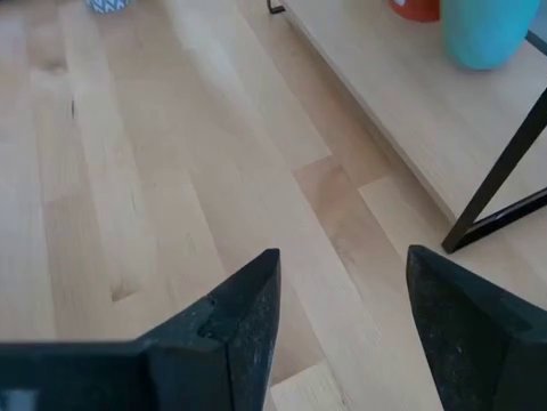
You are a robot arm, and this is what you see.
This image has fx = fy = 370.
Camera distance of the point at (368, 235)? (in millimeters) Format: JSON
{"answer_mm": 323}

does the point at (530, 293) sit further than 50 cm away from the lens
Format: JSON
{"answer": false}

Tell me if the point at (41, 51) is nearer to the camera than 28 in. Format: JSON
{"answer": true}

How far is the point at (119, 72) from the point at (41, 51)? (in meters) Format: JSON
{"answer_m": 0.129}

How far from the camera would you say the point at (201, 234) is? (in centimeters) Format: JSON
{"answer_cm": 34.4}

